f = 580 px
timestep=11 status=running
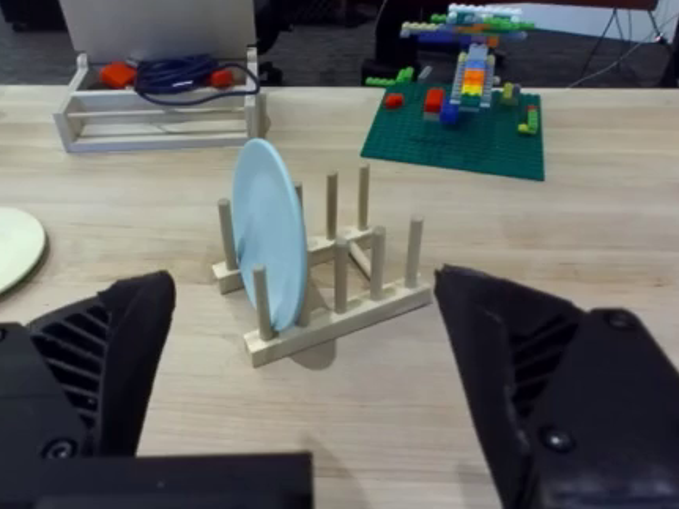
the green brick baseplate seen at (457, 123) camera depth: 56.7 centimeters
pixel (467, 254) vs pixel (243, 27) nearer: pixel (467, 254)
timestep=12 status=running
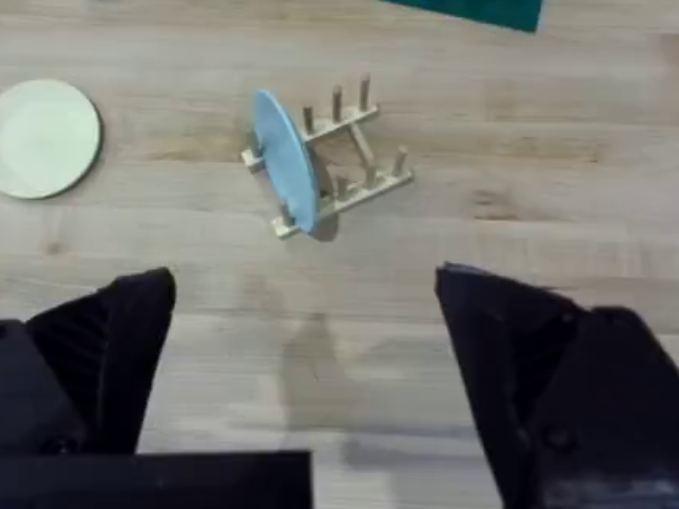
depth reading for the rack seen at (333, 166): 50.9 centimeters
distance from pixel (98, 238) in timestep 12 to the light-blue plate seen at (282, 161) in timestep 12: 18.1 centimeters
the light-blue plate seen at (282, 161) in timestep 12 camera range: 45.4 centimeters
